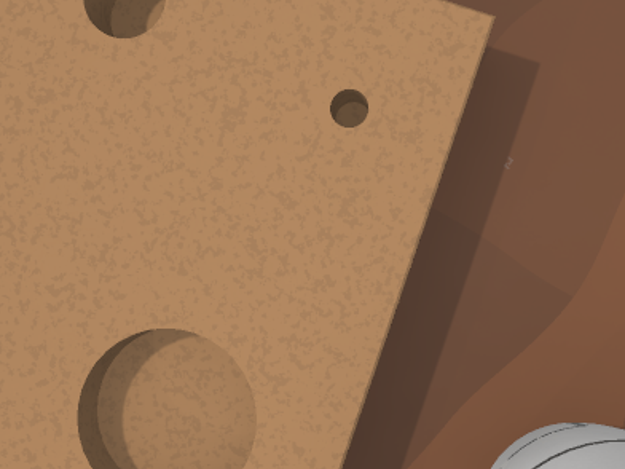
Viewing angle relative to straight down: 8°
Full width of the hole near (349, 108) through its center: 0.3 inches
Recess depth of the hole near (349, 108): 0.4 inches
